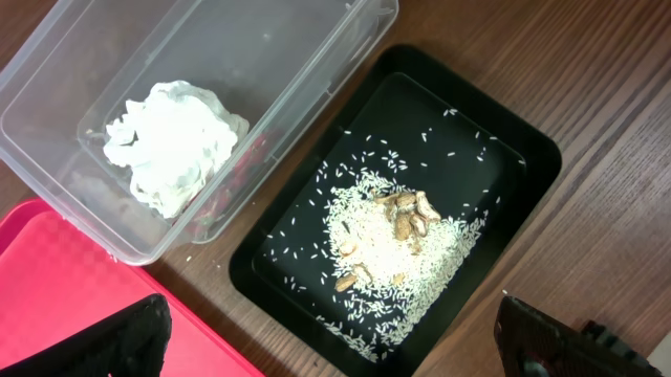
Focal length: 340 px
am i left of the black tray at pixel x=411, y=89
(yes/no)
yes
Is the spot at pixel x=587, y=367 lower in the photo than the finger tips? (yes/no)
yes
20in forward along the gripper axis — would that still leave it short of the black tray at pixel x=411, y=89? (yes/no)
no
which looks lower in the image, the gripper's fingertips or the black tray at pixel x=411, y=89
the gripper's fingertips
